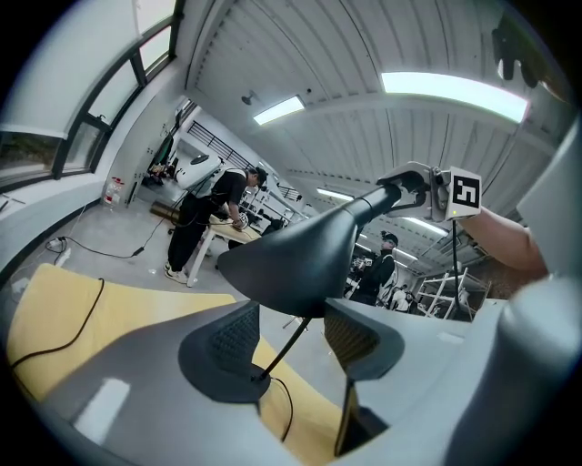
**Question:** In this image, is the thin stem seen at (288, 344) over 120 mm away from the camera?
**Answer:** Yep

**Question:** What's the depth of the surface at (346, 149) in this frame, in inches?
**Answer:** 87.4

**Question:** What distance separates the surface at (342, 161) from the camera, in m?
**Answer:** 2.610

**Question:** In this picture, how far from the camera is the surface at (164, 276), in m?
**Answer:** 1.124

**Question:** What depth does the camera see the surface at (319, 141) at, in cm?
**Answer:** 239.4

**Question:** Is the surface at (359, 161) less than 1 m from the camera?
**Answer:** Nope

